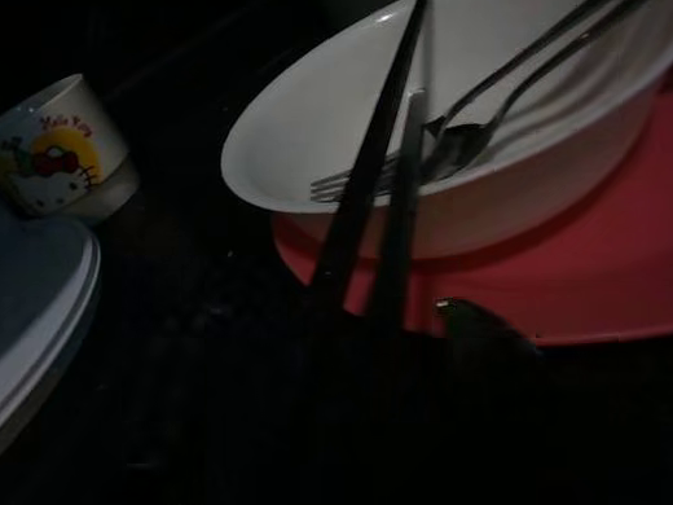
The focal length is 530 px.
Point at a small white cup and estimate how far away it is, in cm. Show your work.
Location: (56, 146)
Edges: (2, 186), (107, 115)
Apparent span = sqrt((107 - 2)^2 + (186 - 115)^2) = 127 px
Physical span: about 7.9 cm
Depth = focal length * physical span / apparent span = 530 * 7.9 / 127 = 33.0 cm
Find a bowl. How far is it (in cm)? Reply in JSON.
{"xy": [567, 134], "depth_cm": 12.0}
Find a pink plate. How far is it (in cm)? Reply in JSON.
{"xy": [607, 272], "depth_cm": 14.9}
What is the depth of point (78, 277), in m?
0.270
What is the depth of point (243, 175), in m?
0.191
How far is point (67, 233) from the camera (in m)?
0.313
